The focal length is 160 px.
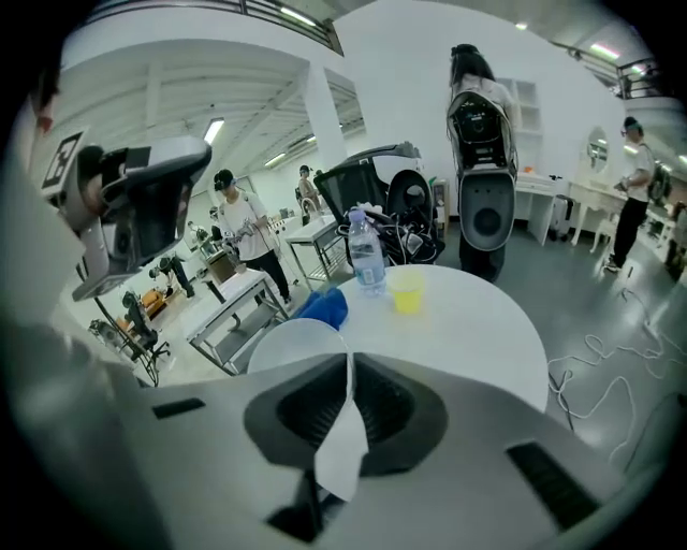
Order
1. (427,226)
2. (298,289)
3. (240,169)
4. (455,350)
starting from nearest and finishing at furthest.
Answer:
(455,350), (427,226), (298,289), (240,169)

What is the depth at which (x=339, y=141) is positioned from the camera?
1.494 metres

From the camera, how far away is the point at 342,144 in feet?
5.020

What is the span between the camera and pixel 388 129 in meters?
1.751

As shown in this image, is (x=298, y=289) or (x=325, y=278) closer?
(x=325, y=278)

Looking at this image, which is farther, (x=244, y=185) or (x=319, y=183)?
(x=244, y=185)

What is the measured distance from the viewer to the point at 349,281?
1.498ft

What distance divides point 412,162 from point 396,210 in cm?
44.2

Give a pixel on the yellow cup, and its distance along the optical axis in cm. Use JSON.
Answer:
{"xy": [406, 290], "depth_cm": 26.4}

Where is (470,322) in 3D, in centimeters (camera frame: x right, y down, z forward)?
(21.7, 9.0, 24.6)

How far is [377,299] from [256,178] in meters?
6.281

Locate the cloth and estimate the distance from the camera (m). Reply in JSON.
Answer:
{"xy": [324, 307], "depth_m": 0.315}

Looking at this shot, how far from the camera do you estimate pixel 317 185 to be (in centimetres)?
84.2

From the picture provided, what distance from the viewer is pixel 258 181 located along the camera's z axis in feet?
15.201

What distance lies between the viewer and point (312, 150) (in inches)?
158.99

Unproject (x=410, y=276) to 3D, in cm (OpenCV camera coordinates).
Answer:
(11.3, 0.6, 29.5)

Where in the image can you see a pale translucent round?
[292, 342]

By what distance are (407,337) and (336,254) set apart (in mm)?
1970

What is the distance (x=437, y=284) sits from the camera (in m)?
0.351

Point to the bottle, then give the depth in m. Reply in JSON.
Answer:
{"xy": [367, 252], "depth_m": 0.320}

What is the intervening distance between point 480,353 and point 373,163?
4.087 ft
